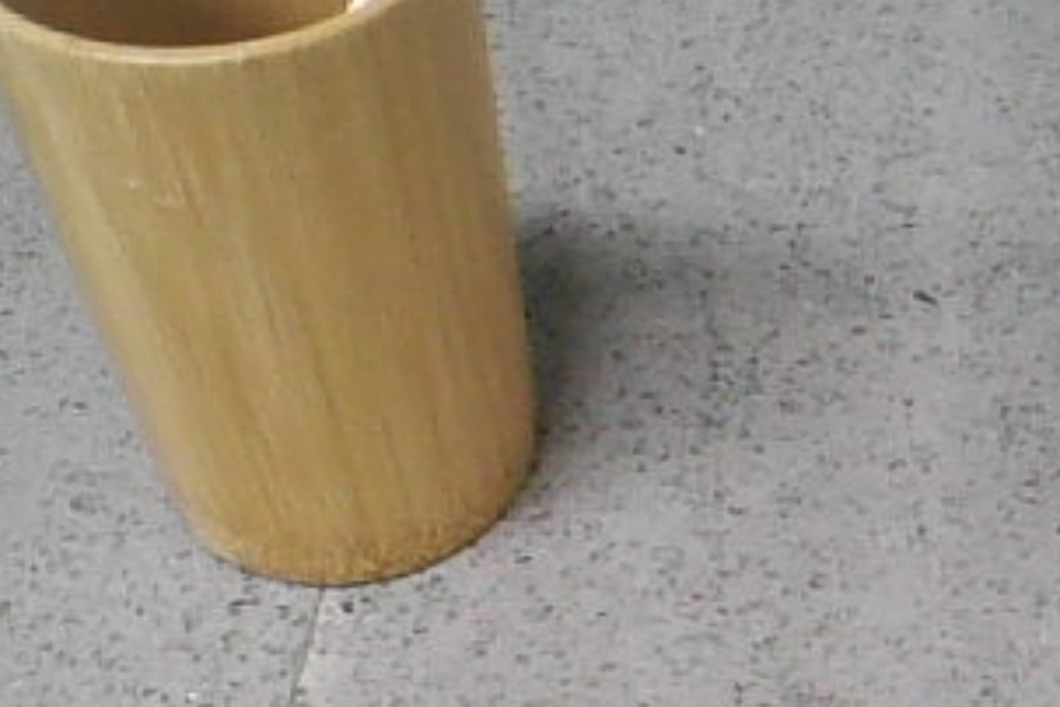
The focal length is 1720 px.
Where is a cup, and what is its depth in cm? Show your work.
Location: (267, 169)
Edge pixels: (72, 259), (490, 79)
Span in pixels = sqrt((490 - 72)^2 + (259 - 79)^2) = 455 px
Physical span ≈ 7.7 cm
Distance = focal length * physical span / span in pixels = 1720 * 7.7 / 455 = 29.1 cm
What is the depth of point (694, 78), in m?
0.457
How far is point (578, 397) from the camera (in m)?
0.391
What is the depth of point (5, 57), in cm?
26.2
